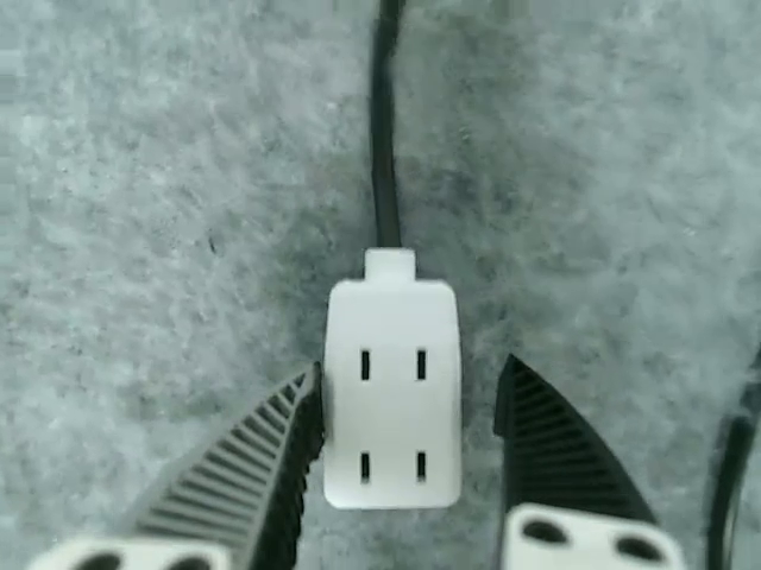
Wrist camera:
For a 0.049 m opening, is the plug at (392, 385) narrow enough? Yes
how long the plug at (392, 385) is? 0.056 m
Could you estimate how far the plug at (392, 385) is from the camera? 0.114 m
